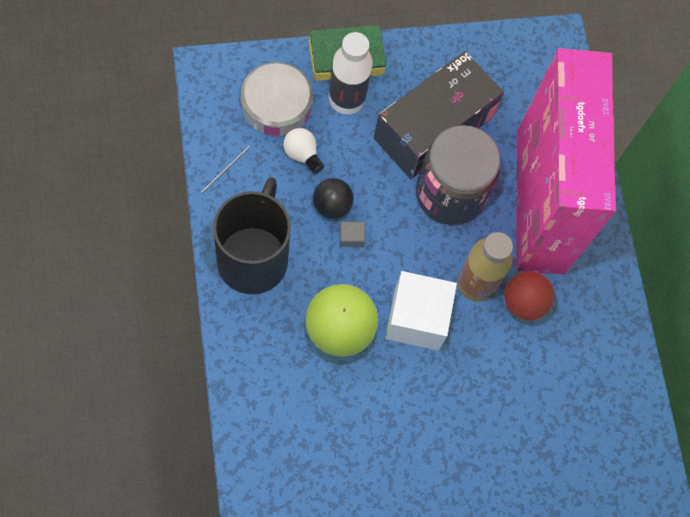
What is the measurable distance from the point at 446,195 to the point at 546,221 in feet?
0.413

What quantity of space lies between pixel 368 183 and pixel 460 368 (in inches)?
9.69

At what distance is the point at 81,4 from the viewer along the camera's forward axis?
2242mm

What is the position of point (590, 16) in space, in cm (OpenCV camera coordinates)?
(49.0, -48.3, 231.5)

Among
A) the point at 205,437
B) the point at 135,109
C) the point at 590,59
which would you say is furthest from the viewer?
the point at 135,109

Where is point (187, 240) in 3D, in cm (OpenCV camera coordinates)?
(-28.5, -3.2, 210.0)

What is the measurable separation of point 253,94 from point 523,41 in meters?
0.352

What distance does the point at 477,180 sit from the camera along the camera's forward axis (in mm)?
1269

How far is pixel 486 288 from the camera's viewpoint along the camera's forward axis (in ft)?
4.227

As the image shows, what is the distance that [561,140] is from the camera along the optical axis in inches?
46.55

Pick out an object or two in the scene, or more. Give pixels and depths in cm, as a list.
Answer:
- ball (529, 295): 128.6 cm

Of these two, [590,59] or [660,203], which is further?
[660,203]

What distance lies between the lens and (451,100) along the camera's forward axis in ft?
4.409

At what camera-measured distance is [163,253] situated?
6.853ft

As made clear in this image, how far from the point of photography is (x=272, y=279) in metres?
1.291

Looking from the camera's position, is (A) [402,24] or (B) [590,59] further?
(A) [402,24]

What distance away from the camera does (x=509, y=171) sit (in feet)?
4.574

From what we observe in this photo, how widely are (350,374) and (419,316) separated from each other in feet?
0.351
